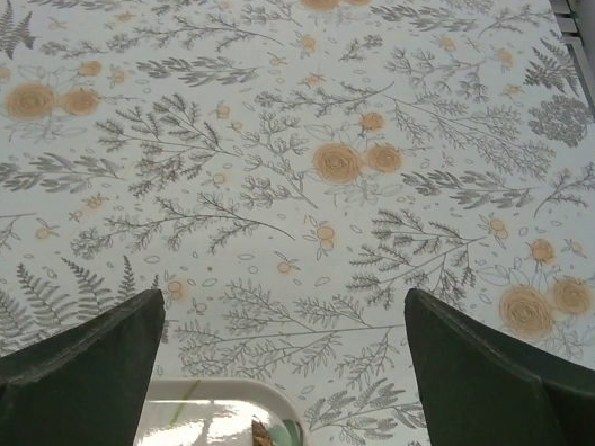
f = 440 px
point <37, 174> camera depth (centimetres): 34
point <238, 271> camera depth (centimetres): 32
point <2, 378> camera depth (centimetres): 7
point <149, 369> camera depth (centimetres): 13
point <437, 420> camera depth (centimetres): 11
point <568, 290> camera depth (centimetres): 33
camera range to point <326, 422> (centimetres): 28
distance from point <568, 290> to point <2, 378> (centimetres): 37
